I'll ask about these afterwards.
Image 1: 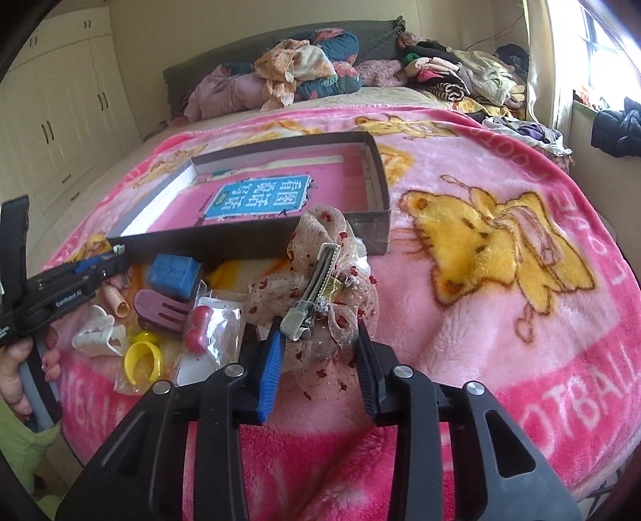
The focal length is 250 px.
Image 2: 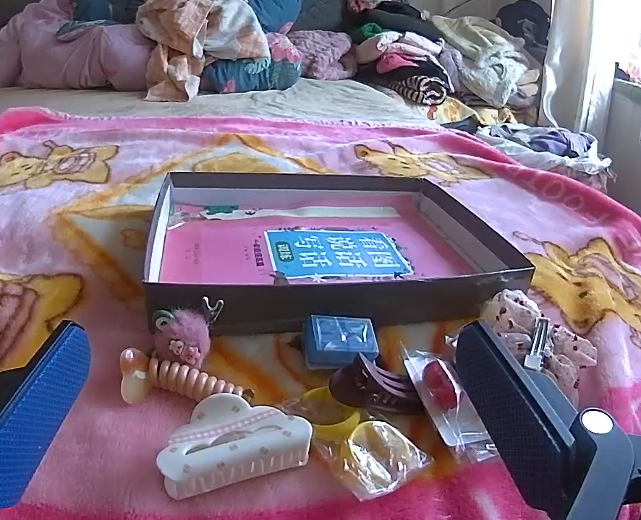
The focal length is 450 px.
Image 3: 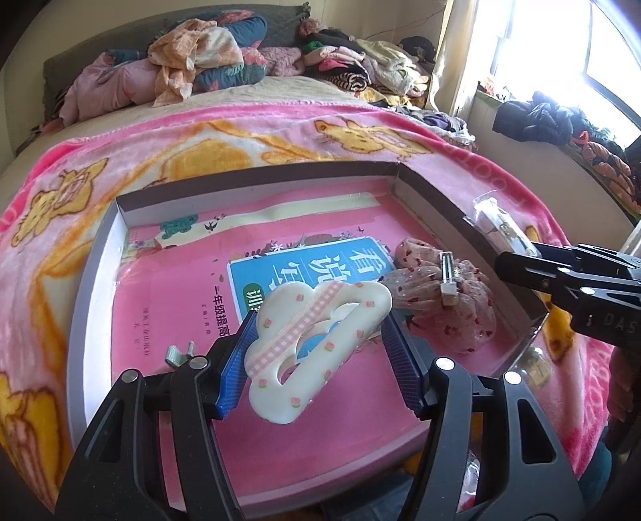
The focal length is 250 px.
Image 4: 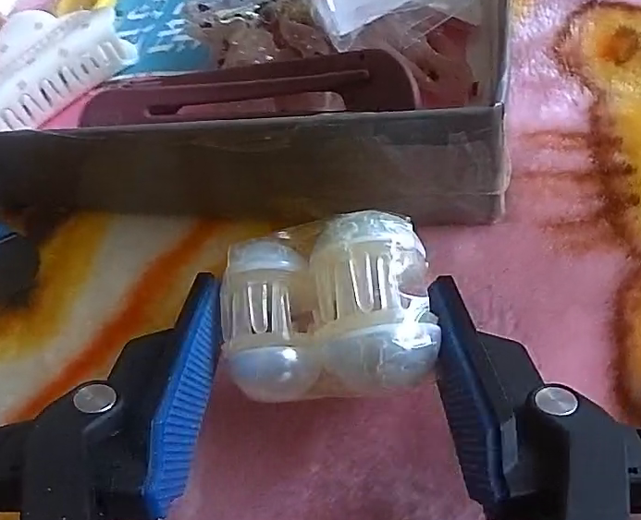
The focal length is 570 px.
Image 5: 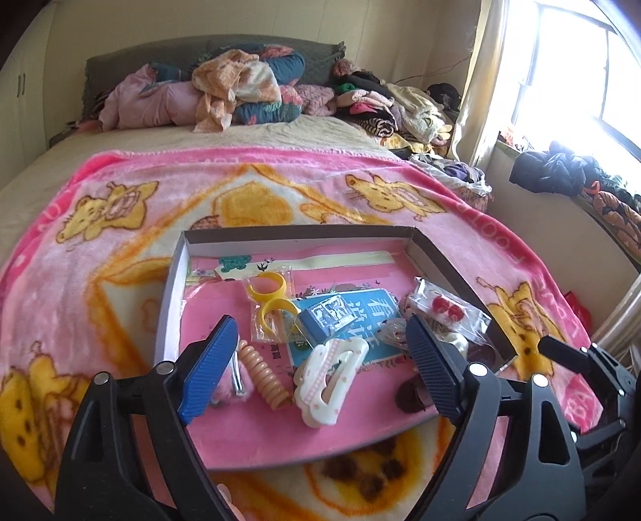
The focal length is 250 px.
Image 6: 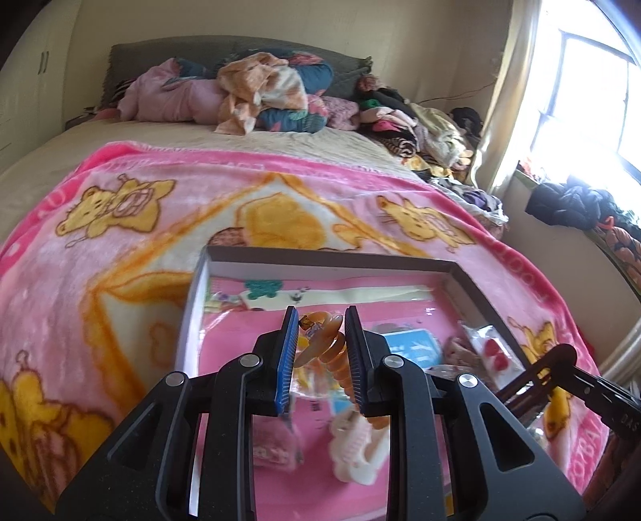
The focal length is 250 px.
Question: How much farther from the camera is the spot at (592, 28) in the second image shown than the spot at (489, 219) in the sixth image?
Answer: 0.363 m.

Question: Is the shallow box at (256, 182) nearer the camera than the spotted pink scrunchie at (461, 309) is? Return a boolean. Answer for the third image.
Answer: False

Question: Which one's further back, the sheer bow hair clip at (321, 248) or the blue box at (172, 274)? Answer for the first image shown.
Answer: The blue box.

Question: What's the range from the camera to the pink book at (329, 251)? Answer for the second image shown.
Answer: Around 0.406 m.

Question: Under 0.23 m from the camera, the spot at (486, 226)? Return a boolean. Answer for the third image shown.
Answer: True

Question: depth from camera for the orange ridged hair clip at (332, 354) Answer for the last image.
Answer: Around 0.113 m.

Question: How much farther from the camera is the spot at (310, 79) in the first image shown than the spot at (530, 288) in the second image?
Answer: 0.568 m.

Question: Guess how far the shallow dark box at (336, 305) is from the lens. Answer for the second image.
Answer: Around 0.300 m.

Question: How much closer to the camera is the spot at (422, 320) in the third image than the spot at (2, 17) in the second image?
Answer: 1.352 m.

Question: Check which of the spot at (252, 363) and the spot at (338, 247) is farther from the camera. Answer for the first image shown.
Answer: The spot at (338, 247).

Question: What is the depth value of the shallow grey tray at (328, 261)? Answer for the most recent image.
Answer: Around 0.249 m.

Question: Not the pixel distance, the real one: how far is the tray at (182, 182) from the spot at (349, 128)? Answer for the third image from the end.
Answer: Around 0.055 m.

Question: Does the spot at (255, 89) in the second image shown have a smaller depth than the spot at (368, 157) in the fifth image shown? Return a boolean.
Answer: False

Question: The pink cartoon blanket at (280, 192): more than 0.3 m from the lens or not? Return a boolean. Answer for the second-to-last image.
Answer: True

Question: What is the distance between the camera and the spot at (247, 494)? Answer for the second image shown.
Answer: Around 0.197 m.

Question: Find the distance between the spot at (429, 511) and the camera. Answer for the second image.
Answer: Around 0.197 m.

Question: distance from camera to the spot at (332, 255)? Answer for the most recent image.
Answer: Around 0.248 m.

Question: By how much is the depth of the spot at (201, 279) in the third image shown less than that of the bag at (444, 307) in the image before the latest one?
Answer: 0.050 m.

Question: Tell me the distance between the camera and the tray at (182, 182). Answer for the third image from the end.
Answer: Around 0.152 m.

